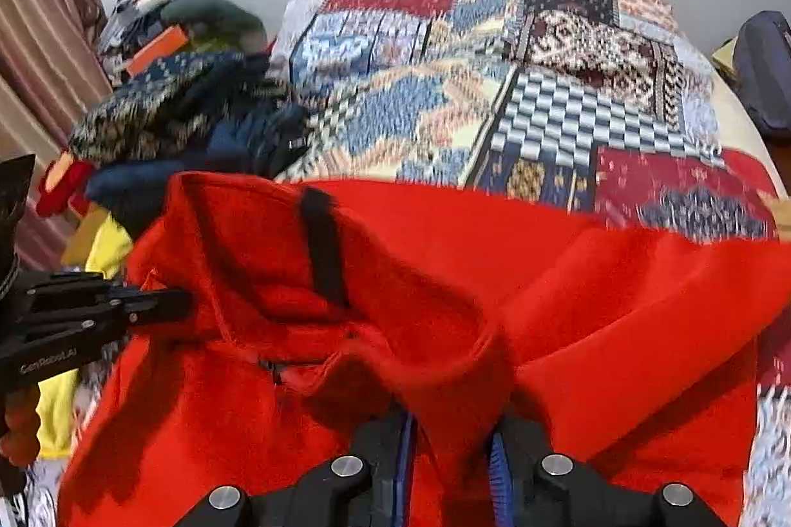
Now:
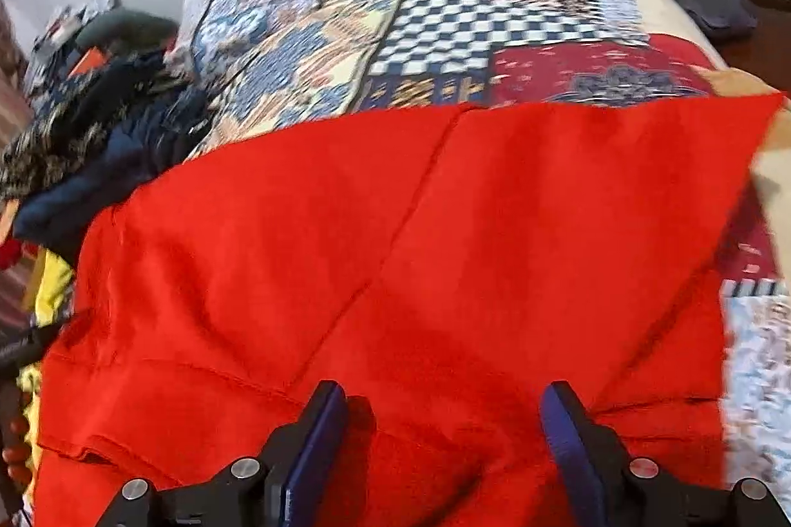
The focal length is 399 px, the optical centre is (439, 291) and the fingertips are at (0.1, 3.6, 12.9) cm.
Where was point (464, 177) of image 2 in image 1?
[577, 282]
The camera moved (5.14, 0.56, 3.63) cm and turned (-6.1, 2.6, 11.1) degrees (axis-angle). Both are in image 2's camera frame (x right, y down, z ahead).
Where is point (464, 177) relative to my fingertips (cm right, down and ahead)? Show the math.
Same point in image 1: (577, 282)
Lens distortion: too large to triangulate
Depth ≈ 15.4 cm
Right of the camera = (x - centre x) * depth / focal length = (464 - 439) * 15.4 / 399 = 1.0 cm
Down from the camera = (y - centre y) * depth / focal length = (177 - 291) * 15.4 / 399 = -4.4 cm
From the fingertips = (right, down, depth) - fingertips = (1.0, -4.4, 15.4) - (0.1, 3.6, 12.9) = (0.9, -8.0, 2.5) cm
Is that point where the fingertips would close? no
